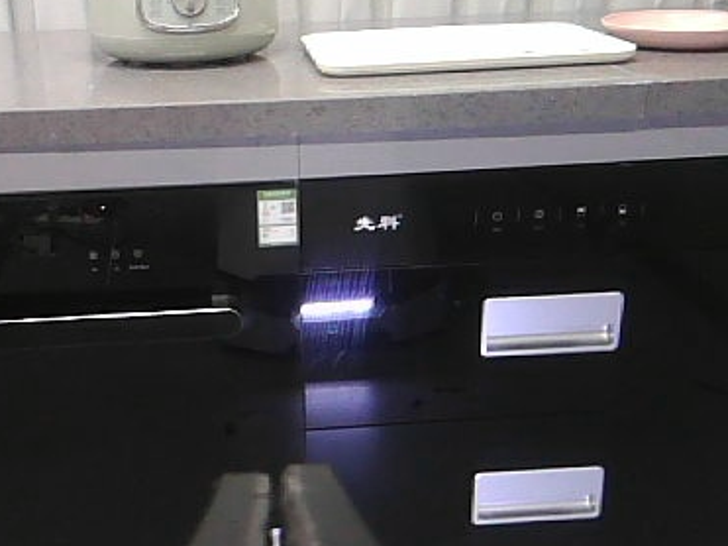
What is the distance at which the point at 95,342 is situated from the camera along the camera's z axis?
1.064 meters

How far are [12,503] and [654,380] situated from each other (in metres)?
0.792

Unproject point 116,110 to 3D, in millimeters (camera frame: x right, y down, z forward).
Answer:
(-256, -168, 991)

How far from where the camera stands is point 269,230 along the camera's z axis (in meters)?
1.074

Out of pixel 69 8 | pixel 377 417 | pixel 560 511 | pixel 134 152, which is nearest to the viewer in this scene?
pixel 134 152

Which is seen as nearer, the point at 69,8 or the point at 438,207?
the point at 438,207

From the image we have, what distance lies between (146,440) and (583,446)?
54.3 centimetres

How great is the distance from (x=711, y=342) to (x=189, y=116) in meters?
0.678

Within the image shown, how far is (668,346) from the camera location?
1207 millimetres

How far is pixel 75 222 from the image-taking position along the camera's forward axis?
1034 millimetres

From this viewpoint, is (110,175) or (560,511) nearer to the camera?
(110,175)

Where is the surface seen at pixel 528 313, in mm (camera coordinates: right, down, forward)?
(192, 47, 1163)

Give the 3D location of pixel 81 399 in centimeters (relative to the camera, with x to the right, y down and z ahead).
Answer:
(-32.8, 14.8, 110.3)

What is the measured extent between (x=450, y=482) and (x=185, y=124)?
56.1cm

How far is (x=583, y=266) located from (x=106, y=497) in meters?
0.631

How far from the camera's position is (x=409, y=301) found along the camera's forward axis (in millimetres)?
1133

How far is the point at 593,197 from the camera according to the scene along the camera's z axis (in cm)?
112.1

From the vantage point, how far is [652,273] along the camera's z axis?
116.8 cm

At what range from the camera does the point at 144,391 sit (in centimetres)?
111.3

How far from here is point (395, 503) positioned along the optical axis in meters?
1.234

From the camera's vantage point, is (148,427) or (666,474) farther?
(666,474)

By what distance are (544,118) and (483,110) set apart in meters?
0.066

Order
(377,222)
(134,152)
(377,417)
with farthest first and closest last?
(377,417)
(377,222)
(134,152)
